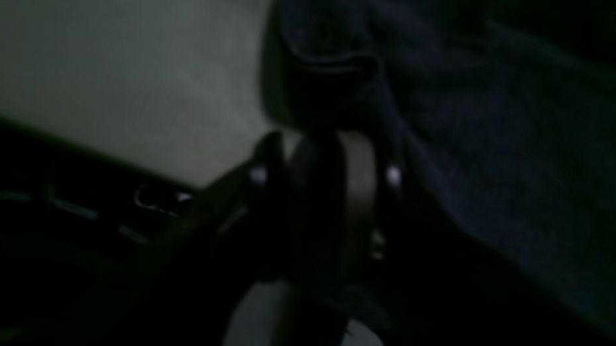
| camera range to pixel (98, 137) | 4.2 in |
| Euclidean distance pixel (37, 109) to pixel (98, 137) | 0.7 in |
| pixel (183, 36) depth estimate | 4.2 in |
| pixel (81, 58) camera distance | 4.1 in |
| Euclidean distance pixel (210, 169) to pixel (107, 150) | 1.2 in |
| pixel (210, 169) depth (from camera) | 4.3 in |
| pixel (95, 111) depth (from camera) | 4.1 in |
